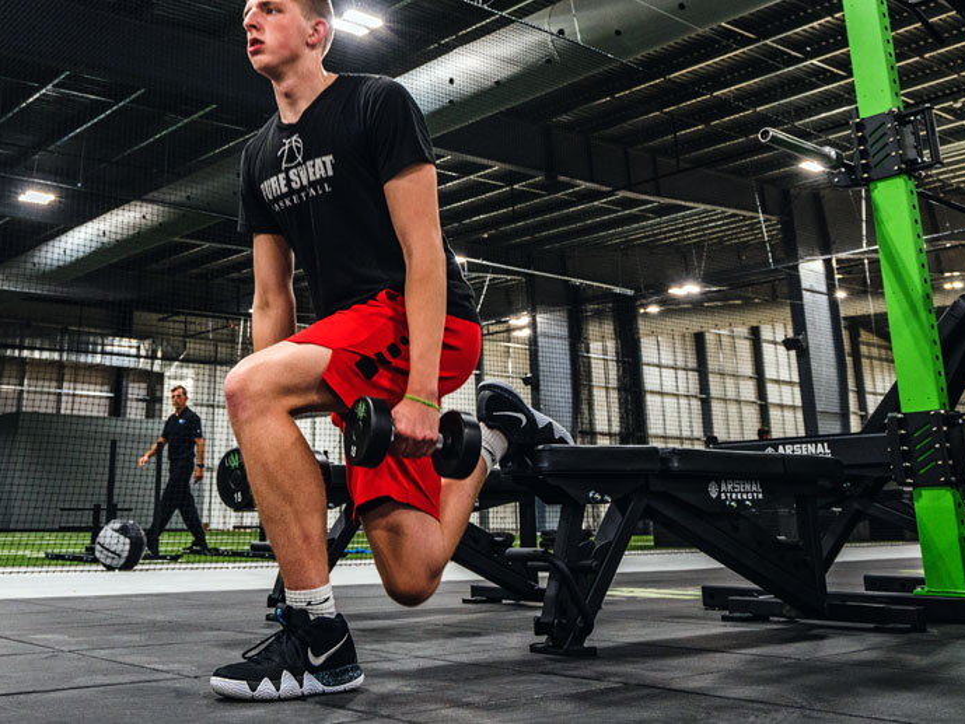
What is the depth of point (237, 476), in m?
4.40
